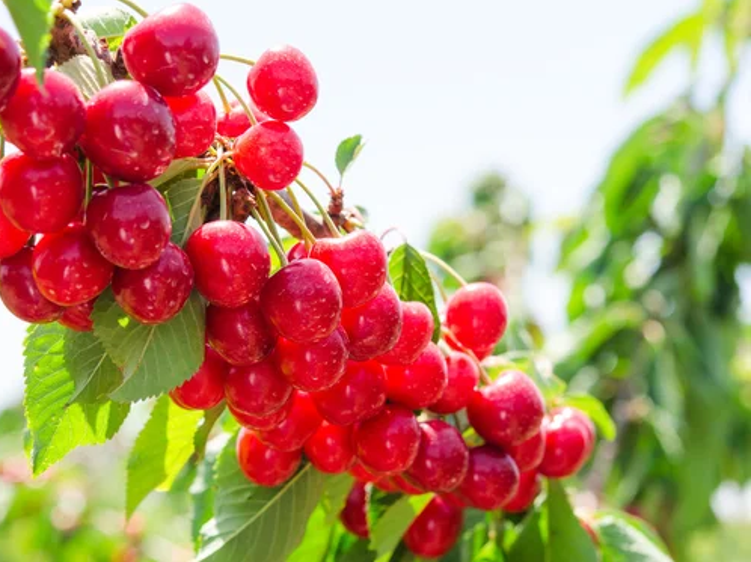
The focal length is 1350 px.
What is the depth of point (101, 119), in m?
0.303
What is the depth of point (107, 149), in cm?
30.3
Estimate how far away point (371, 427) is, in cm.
38.0
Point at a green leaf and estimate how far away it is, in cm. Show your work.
Pixel: (59, 404)
Endpoints: (35, 326), (74, 448)
Apparent size = √((74 - 35)² + (448 - 326)²) = 128 px
True size ≈ 3.4 cm
Distance from the camera = focal length × true size / apparent size = 1350 × 3.4 / 128 = 35.9 cm
